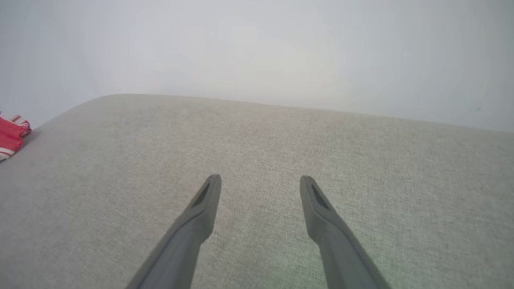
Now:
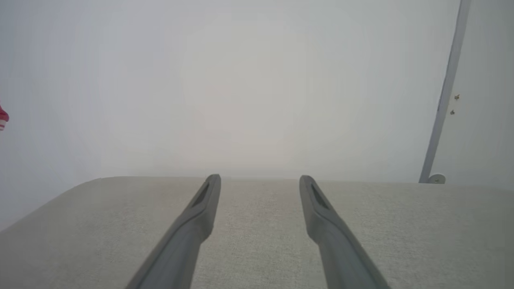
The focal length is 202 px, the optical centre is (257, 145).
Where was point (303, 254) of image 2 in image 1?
[384, 226]
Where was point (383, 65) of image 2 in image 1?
out of view
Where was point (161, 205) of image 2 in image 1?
[169, 127]
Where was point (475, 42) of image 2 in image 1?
out of view
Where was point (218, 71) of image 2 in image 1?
out of view
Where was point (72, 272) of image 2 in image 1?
[52, 200]
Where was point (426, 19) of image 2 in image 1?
out of view
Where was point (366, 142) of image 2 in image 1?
[469, 67]
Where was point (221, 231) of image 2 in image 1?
[246, 169]
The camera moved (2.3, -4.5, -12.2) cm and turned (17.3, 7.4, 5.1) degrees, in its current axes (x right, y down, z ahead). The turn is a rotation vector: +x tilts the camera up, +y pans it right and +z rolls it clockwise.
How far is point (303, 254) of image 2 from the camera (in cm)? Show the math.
Match in image 1: (384, 226)
Lens distortion: small
Without the rotation = (384, 226) rotated by (-17.3, -7.4, -5.1) degrees = (378, 286)
Disparity in x = 378 - 303 = 75 px
Pixels from centre = 378 - 257 = 121 px
Depth = (focal length * move right - pixels from centre * move ahead) / disparity = (202 * 2.3 - 121 * (-12.2)) / 75 = (464.6 - (-1476.2)) / 75 = 1940.8 / 75 = 25.9 cm
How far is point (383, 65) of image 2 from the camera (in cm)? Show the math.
Match in image 1: out of view, so can't triangulate
Depth by eye ≈ 44.9 cm
